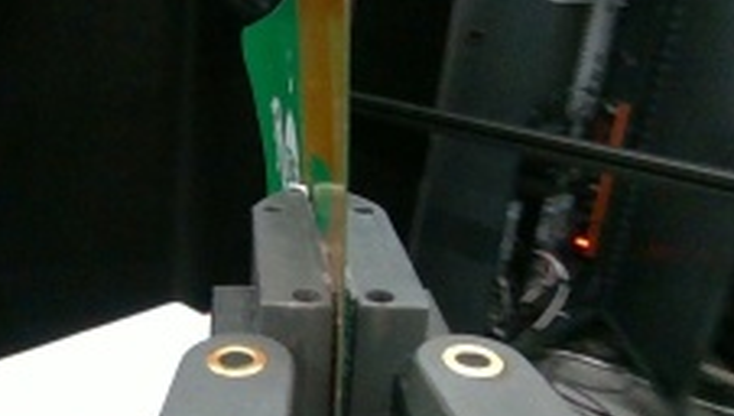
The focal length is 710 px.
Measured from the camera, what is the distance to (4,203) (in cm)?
118.7

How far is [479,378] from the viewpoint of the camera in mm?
72

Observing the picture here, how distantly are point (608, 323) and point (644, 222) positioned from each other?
31.6 centimetres

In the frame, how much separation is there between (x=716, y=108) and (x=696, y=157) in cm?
11.3

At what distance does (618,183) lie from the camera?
2052mm

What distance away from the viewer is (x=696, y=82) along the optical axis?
1.754 metres

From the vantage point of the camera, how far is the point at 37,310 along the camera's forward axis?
4.219 ft

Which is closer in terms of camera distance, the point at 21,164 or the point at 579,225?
the point at 21,164

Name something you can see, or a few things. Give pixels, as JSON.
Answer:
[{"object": "pouch", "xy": [313, 79]}]

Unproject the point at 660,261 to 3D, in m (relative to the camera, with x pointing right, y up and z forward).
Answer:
(0.697, -0.131, 1.835)

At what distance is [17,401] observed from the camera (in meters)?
0.505

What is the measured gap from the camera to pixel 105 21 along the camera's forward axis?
4.089 feet

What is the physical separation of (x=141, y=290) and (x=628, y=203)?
1326mm

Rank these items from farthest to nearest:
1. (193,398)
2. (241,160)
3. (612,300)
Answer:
(612,300) → (241,160) → (193,398)

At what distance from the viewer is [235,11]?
1.421 meters

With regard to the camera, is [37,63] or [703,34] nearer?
[37,63]

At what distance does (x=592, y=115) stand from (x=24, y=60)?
149.2 centimetres

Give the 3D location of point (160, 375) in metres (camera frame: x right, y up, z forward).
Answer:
(-0.172, -0.139, 0.567)
